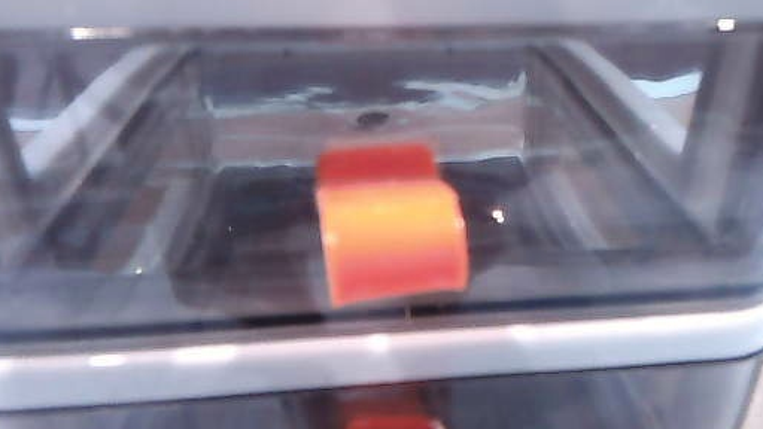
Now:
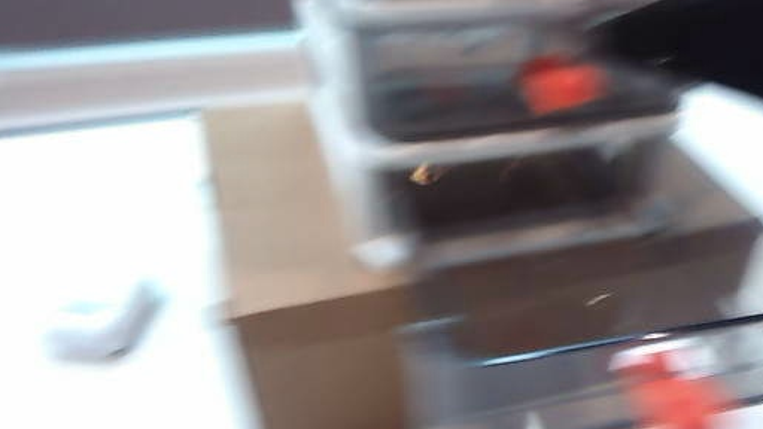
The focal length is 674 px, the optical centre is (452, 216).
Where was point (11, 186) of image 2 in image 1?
out of view
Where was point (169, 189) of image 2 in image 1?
hidden
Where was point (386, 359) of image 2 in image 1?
out of view
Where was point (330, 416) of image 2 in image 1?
out of view
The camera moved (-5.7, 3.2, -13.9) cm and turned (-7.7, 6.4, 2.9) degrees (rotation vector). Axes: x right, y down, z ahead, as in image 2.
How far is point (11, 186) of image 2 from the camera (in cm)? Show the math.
Same point in image 1: out of view, so can't triangulate
Estimated depth ≈ 45.8 cm
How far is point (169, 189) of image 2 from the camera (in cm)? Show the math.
Same point in image 1: hidden, so can't triangulate
Estimated depth ≈ 46.3 cm
